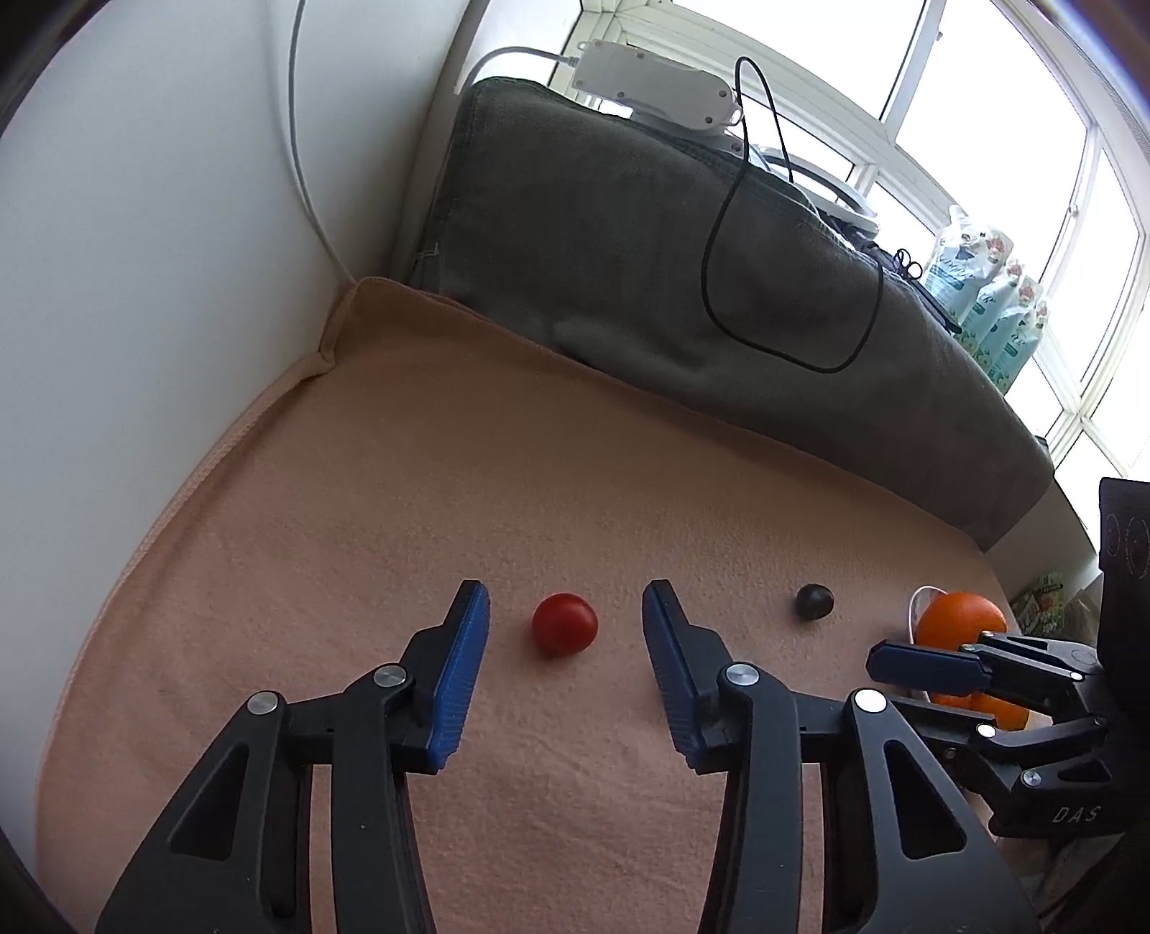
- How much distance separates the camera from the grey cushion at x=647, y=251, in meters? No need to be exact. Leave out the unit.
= 0.27
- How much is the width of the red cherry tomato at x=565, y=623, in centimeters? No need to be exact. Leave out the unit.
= 3
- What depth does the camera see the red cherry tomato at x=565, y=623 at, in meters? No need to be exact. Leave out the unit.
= 0.16
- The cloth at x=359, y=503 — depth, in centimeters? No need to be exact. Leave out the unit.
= 19
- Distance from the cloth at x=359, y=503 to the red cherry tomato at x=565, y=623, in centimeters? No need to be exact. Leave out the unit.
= 11
